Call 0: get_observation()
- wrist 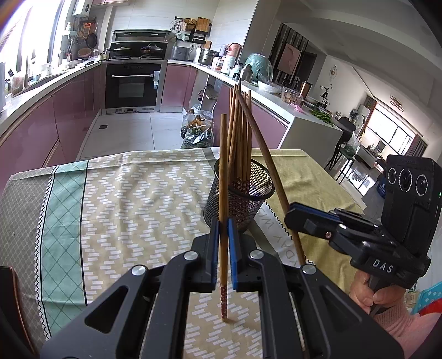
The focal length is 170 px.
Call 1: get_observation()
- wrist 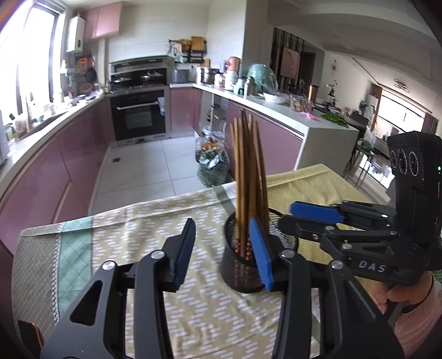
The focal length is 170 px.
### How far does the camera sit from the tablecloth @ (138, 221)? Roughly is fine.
0.28 m

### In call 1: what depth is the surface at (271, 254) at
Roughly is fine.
0.08 m

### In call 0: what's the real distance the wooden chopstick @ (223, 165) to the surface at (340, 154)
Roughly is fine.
2.70 m

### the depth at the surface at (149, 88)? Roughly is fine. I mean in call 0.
1.93 m

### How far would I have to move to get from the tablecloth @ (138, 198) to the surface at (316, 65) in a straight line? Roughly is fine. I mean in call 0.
5.05 m

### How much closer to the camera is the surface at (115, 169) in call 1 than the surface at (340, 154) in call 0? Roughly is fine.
0.45 m

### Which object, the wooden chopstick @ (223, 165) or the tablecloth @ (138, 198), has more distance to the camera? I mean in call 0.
the tablecloth

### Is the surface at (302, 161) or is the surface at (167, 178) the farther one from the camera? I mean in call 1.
the surface at (167, 178)

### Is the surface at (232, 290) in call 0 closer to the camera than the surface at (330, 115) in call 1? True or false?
true

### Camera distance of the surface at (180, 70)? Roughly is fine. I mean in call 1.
1.99 m

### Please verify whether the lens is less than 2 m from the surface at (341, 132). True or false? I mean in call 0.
true

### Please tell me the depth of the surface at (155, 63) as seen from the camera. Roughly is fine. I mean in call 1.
2.00 m

